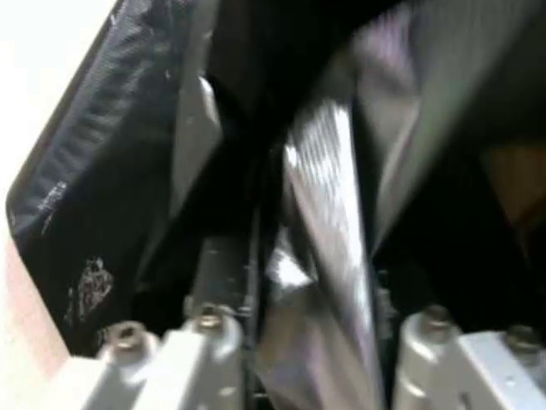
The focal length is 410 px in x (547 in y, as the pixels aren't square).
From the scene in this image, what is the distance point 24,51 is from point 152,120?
0.08 m

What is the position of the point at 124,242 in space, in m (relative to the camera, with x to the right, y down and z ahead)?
(-0.058, 0.011, 0.156)

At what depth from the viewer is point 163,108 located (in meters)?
0.15

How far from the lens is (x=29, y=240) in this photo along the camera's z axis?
15.0 cm

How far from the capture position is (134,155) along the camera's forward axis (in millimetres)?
154

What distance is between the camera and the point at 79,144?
0.497ft

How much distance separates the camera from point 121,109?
0.15 m

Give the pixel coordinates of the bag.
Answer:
(325,267)

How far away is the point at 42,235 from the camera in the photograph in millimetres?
150

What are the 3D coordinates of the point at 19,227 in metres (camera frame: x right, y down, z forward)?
(-0.096, 0.006, 0.150)

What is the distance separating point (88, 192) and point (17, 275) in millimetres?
61

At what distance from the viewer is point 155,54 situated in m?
0.16

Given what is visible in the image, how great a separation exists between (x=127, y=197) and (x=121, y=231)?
0.01 metres

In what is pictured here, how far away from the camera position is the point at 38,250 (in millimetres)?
150

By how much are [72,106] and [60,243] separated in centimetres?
3.9
